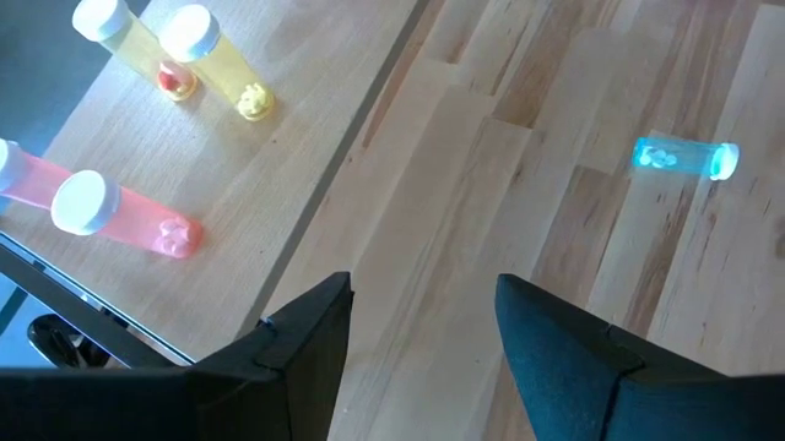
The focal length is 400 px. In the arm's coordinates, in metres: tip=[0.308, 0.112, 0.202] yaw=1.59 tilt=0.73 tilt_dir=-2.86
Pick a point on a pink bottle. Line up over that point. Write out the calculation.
Pink bottle: at (96, 207)
Where the gripper would land: (473, 341)
Offset right in the picture ~ -0.134 m
Offset up in the picture ~ 0.041 m
Picture right, in the arm's axes = (cos(yaw), sin(yaw)) = (cos(1.59), sin(1.59)) = (-0.019, 1.000)
Picture up, in the arm's axes = (-sin(yaw), cos(yaw)) = (-1.000, -0.019)
Move = offset right * picture right + offset up * picture up = -0.134 * (-0.019, 1.000) + 0.041 * (-1.000, -0.019) = (-0.038, -0.135) m
Target = tip + move = (0.308, 0.112) + (-0.038, -0.135) = (0.270, -0.023) m
Length of the move = sqrt((-0.038)**2 + (-0.135)**2) = 0.140 m
Lined up before the move (within 0.02 m)? 0.140 >= 0.02, so no
